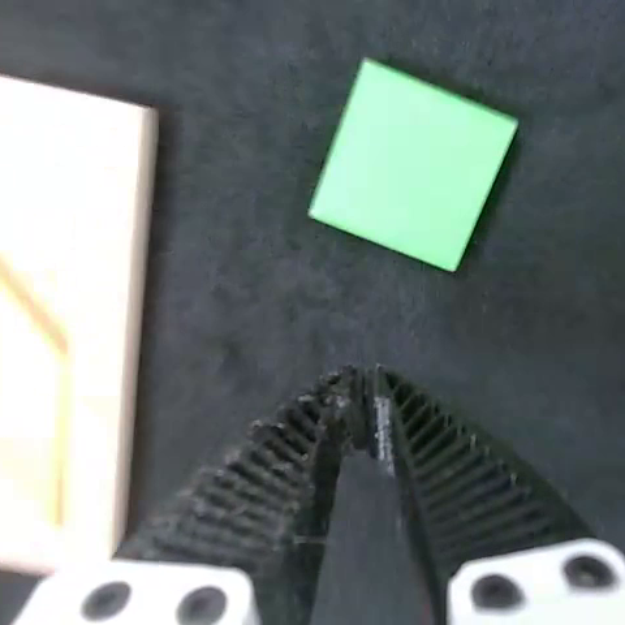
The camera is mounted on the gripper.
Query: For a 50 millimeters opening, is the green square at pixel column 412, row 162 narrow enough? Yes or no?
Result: Yes.
